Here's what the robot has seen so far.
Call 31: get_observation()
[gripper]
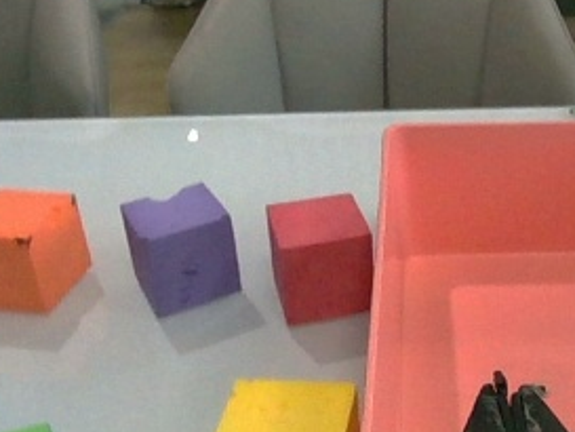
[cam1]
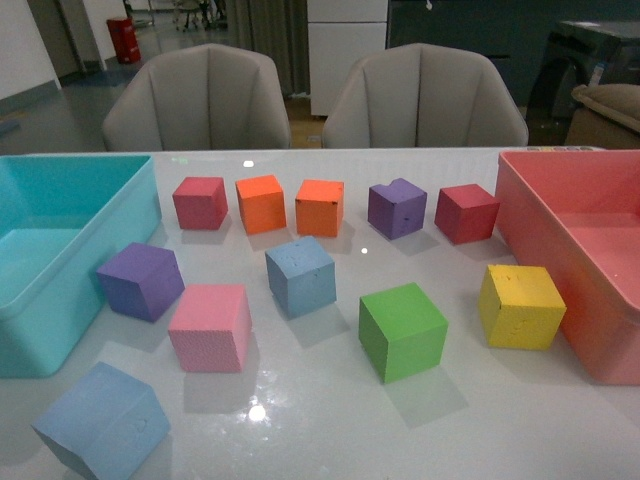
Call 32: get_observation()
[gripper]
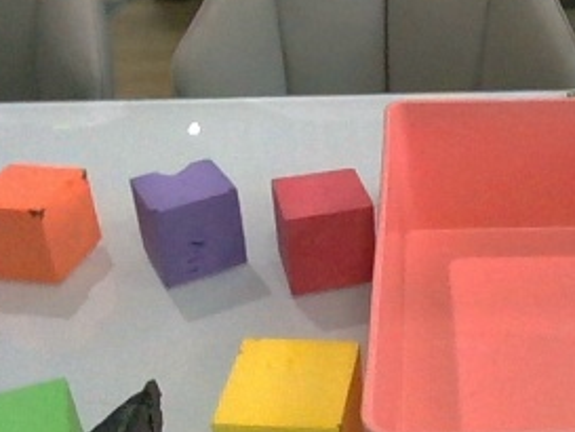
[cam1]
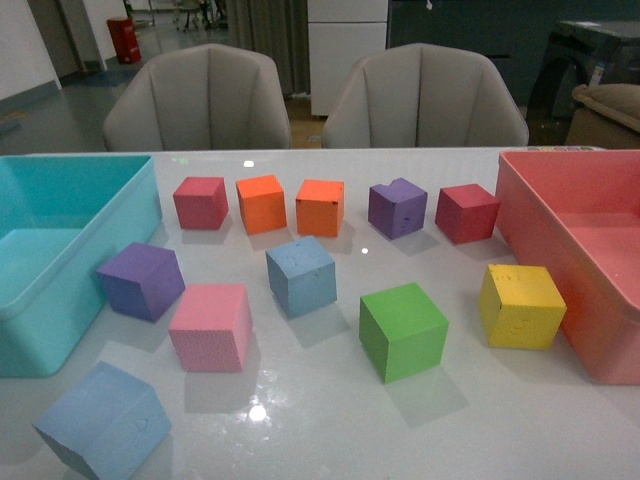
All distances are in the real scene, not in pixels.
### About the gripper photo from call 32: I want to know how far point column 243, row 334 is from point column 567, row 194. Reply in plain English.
About 253mm apart.

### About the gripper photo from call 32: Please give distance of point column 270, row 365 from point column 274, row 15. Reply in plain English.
Roughly 693mm.

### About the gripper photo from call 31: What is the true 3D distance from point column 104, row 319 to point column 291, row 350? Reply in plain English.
approx 135mm

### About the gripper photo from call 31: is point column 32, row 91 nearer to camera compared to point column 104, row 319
Nope

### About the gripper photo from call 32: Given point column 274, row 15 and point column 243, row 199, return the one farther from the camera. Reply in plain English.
Point column 274, row 15 is deeper.

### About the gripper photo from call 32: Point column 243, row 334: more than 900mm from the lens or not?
Nope

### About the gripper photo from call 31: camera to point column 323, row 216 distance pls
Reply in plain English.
I'd estimate 551mm.

